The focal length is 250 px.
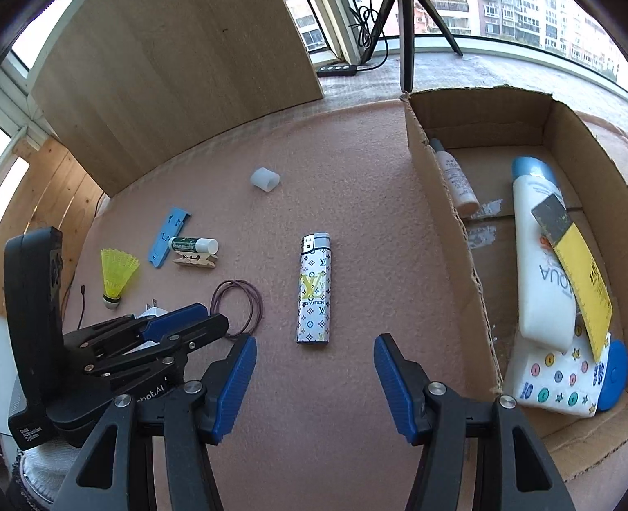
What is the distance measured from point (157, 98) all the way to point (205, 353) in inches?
15.21

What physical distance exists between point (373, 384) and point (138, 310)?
27.8 centimetres

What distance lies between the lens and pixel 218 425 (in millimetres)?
59

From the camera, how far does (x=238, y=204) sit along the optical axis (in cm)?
25.6

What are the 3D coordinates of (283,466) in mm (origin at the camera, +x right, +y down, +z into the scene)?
(-22, 149, 132)

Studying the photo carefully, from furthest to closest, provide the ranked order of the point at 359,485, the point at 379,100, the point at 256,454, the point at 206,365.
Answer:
the point at 379,100 > the point at 206,365 > the point at 256,454 > the point at 359,485

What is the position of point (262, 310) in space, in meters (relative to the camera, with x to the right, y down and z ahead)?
(-0.040, 0.043, 0.192)

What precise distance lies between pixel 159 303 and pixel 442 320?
27.3 cm

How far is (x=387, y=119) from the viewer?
9.41 inches

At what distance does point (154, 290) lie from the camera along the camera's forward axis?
252 mm

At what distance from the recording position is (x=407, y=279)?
16.4 centimetres

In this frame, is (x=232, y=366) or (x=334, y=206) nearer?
(x=232, y=366)

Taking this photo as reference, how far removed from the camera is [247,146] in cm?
30.1

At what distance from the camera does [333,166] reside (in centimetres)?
23.3

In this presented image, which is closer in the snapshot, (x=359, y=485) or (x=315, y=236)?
(x=359, y=485)

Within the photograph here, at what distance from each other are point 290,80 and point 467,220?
28.2cm

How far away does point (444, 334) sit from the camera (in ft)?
0.459

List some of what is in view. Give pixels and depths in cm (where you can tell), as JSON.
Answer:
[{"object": "white lotion bottle", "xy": [542, 267]}, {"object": "white patterned lighter", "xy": [314, 288], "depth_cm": 17.3}, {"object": "cardboard box", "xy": [448, 218]}, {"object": "yellow ruler", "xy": [583, 267]}]
